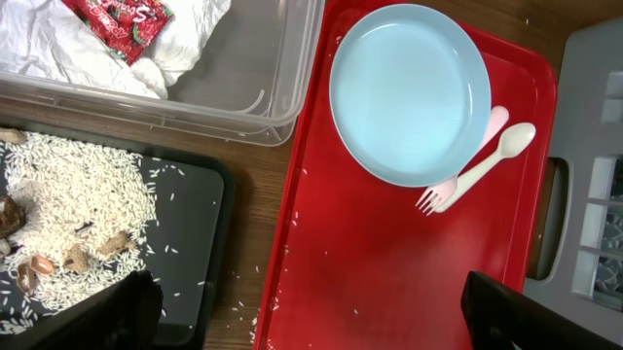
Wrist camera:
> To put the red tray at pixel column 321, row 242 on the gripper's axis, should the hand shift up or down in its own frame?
It's down.
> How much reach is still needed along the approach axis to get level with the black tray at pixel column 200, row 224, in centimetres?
That'd be 17.0 cm.
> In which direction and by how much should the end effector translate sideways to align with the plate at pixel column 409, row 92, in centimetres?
Best guess: 10.4 cm right.
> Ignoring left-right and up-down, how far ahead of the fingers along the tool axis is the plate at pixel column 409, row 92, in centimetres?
27.2 cm.
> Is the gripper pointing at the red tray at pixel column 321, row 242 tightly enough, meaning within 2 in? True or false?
false
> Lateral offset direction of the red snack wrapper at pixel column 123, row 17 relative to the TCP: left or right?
Left for the red snack wrapper at pixel column 123, row 17.
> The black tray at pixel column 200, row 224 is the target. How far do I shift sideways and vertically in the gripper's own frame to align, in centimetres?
Go 10.3 cm left and 9.5 cm down.
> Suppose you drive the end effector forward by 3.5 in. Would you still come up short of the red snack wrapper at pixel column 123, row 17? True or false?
true
